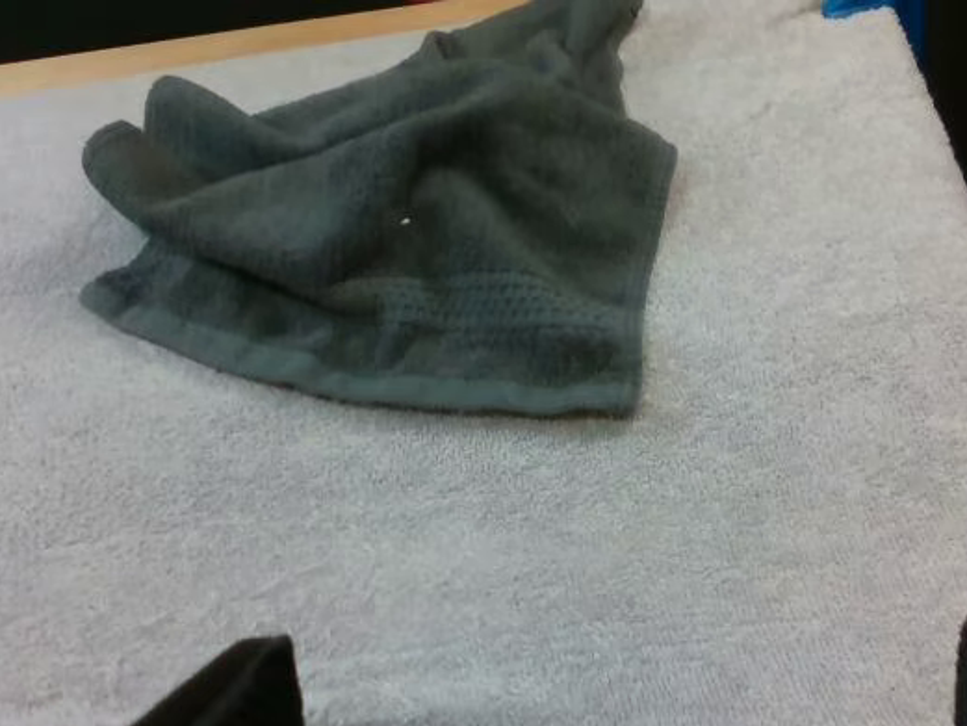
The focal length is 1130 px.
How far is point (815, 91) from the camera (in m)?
0.554
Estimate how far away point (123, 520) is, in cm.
43.3
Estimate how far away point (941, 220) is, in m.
0.479
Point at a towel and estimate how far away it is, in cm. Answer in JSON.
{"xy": [427, 233], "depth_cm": 47.8}
